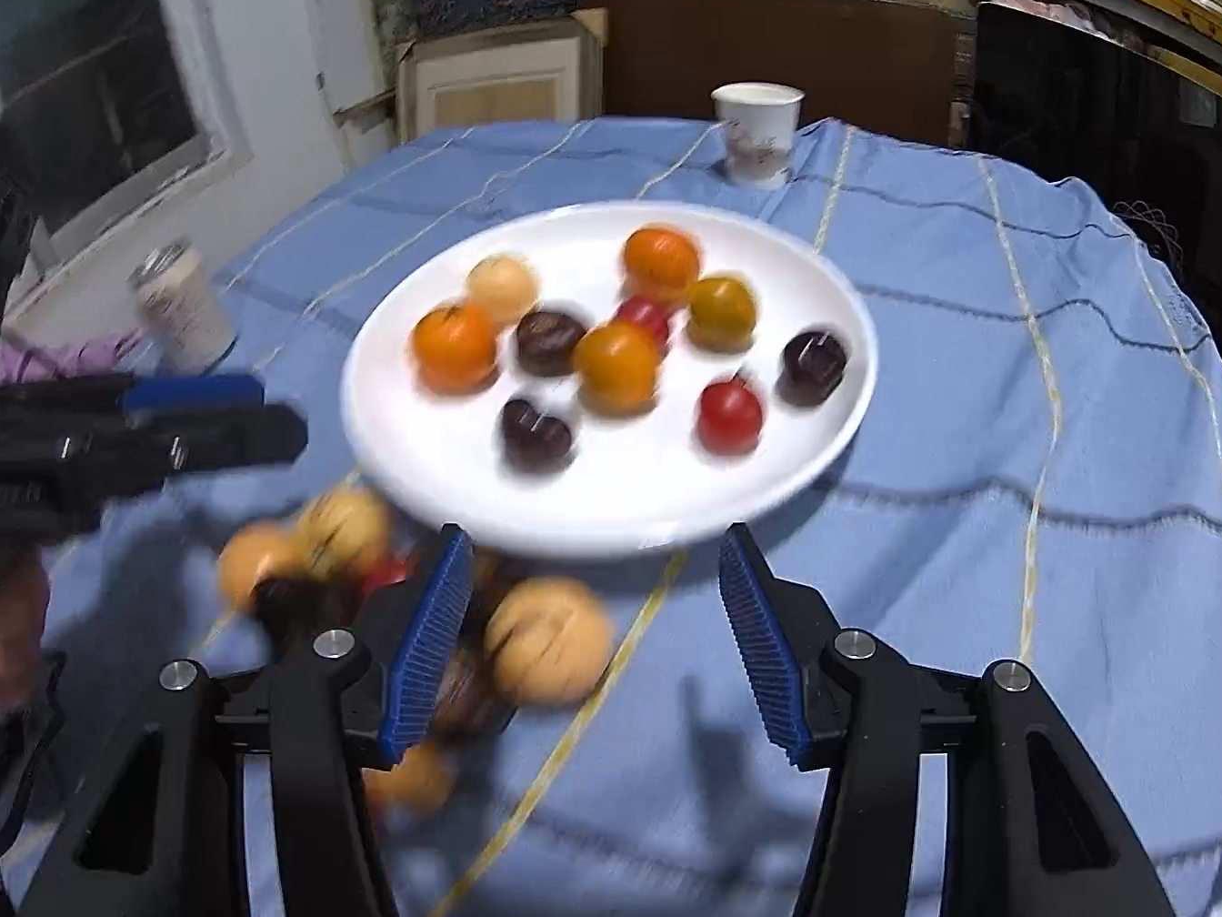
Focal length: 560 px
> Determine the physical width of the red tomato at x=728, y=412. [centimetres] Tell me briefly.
The red tomato at x=728, y=412 is approximately 2.7 centimetres in width.
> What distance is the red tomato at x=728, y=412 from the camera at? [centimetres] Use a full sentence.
Relative to the camera, the red tomato at x=728, y=412 sits at a depth of 21.9 centimetres.
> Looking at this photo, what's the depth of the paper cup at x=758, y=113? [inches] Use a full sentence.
In this image, the depth of the paper cup at x=758, y=113 is roughly 15.6 inches.
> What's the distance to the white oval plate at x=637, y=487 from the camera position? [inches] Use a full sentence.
The distance from the camera to the white oval plate at x=637, y=487 is 8.8 inches.
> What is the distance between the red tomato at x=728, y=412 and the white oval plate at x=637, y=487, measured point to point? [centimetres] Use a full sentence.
Between the red tomato at x=728, y=412 and the white oval plate at x=637, y=487, the distance is 4.7 centimetres.
